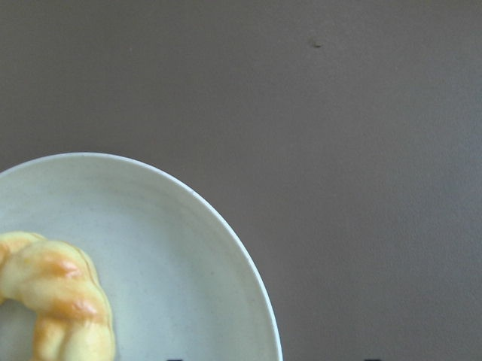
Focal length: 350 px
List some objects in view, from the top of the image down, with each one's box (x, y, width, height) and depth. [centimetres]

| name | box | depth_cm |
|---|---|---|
| white plate | [0, 153, 282, 208] | 18.8 |
| braided bread ring | [0, 232, 114, 129] | 17.9 |

